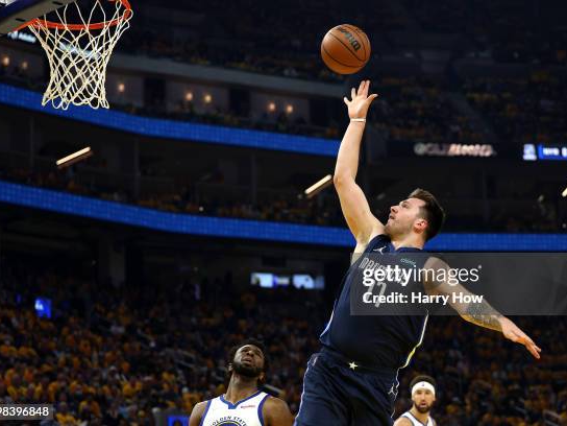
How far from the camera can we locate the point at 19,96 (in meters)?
29.1

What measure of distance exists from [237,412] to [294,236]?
2653cm

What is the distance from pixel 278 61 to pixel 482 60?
9773 mm

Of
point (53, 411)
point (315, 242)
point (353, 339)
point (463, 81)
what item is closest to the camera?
point (353, 339)

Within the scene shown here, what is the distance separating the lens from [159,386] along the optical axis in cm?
2256

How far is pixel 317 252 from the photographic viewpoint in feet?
124

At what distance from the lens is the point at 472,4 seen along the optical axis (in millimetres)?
46614

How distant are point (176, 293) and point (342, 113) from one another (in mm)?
11938

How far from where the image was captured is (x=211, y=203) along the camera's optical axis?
34022 mm

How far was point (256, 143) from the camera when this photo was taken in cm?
3463

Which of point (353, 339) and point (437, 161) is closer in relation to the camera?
point (353, 339)

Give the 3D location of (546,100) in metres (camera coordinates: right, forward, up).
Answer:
(10.10, 40.07, 4.30)

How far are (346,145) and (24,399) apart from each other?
14.0 meters

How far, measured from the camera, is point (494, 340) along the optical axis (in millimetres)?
31881

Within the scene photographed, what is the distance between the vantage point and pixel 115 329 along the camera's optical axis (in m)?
26.3

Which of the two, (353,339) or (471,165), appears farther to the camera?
(471,165)

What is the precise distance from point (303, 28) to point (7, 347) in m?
25.2

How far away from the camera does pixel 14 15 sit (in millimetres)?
9358

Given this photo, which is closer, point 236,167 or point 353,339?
point 353,339

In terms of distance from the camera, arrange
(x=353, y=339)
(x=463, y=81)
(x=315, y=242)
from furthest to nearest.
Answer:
(x=463, y=81)
(x=315, y=242)
(x=353, y=339)

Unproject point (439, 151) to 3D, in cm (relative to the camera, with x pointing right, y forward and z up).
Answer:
(527, 3539, 206)

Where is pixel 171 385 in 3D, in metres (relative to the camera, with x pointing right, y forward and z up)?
(-2.44, 22.84, -3.76)

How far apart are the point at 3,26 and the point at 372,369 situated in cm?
559
